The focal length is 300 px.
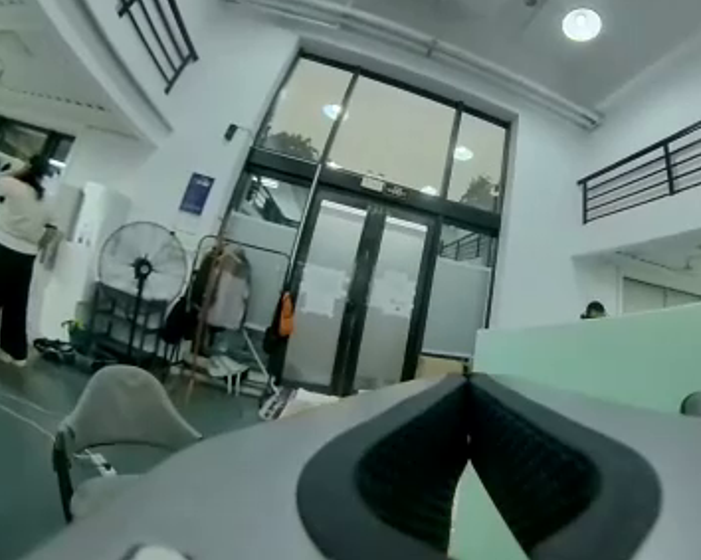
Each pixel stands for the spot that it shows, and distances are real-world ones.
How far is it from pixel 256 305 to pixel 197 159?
5.655ft

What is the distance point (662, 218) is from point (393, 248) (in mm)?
3099

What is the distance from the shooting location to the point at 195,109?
10.675 ft

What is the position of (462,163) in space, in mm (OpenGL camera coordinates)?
(1462, 1596, -3660)

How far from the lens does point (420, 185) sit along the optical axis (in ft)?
11.849

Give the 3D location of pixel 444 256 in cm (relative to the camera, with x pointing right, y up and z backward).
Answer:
(114.8, 28.1, -359.1)

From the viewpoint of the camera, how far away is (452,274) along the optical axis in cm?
356.6

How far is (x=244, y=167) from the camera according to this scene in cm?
352.2

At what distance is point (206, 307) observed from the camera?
9.128 ft

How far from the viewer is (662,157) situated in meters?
1.912

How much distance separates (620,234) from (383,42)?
4.023 meters

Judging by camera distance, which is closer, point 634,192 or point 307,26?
point 634,192

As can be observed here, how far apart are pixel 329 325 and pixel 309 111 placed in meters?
2.661

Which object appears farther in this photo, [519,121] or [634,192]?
[519,121]

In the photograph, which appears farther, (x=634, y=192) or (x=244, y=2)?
(x=244, y=2)

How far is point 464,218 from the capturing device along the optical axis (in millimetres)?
3538

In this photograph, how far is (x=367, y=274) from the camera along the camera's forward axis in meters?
3.490

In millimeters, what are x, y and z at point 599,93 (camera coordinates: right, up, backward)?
(3443, 2702, -2757)

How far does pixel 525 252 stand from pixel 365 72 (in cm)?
336.2

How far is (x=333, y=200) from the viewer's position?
11.561 feet

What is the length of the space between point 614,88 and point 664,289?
12.438ft
